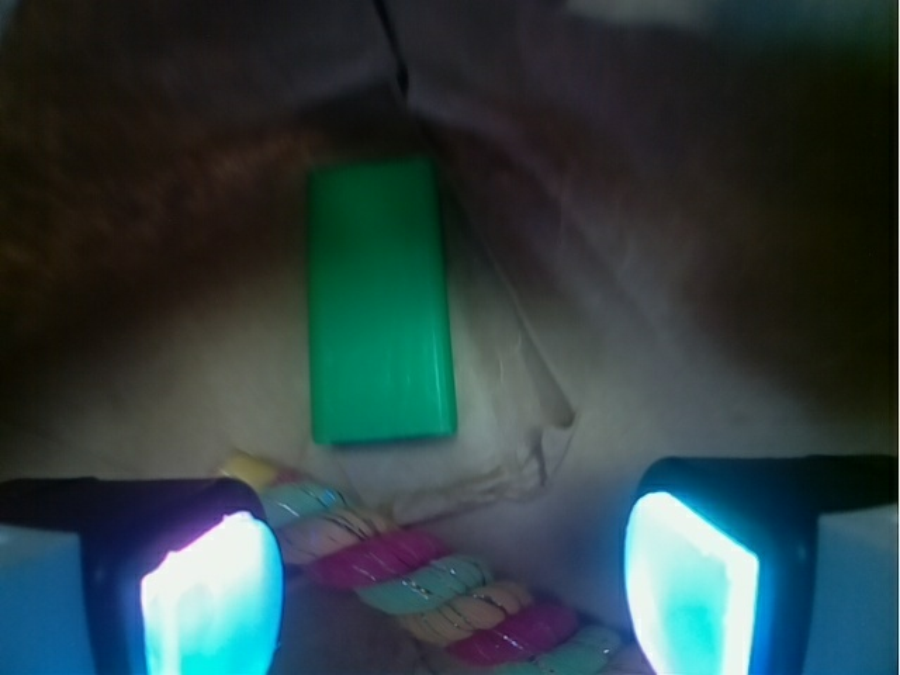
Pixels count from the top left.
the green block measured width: 2.9 centimeters.
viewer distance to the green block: 9.7 centimeters.
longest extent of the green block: 6.0 centimeters.
